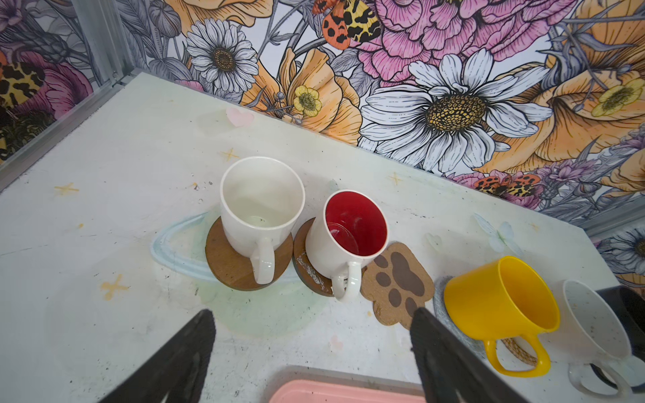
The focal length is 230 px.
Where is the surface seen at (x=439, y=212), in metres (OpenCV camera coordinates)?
(0.258, 0.036, 0.465)

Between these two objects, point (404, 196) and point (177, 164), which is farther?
point (404, 196)

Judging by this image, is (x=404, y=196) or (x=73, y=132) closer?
(x=73, y=132)

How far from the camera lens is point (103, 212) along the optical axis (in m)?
0.271

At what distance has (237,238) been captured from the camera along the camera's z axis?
0.730 ft

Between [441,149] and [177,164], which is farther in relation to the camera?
[441,149]

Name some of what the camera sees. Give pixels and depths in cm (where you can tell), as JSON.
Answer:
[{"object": "tan paw-print coaster", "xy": [397, 279], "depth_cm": 34.0}, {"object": "plain white handled mug", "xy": [261, 206]}]

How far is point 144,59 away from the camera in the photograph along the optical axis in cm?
43.7

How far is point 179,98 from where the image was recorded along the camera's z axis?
41.2 cm

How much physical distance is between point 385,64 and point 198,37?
0.330 metres

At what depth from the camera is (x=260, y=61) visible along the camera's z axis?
1.367 feet

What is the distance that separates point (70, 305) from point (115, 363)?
7.0cm

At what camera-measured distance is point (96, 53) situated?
15.55 inches

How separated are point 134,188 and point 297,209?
0.229m

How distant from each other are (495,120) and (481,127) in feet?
0.078

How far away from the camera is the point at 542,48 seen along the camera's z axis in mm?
351

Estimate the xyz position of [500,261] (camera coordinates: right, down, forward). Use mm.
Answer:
(235, 79, 287)

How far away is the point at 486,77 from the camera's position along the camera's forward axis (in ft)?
1.276
